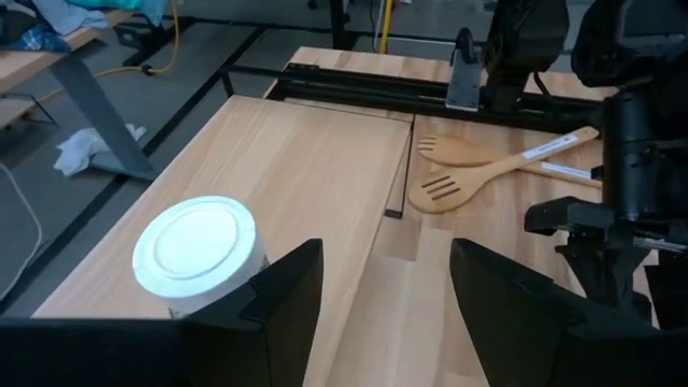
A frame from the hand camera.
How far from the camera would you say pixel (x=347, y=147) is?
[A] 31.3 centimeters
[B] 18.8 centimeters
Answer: [A]
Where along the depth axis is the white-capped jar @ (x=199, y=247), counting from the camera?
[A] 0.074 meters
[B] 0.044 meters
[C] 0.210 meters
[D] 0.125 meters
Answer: [D]
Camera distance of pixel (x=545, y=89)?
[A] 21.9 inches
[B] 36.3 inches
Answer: [A]
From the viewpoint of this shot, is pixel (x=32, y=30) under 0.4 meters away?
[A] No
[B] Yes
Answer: [A]
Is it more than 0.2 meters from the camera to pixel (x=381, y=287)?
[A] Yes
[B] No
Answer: [A]
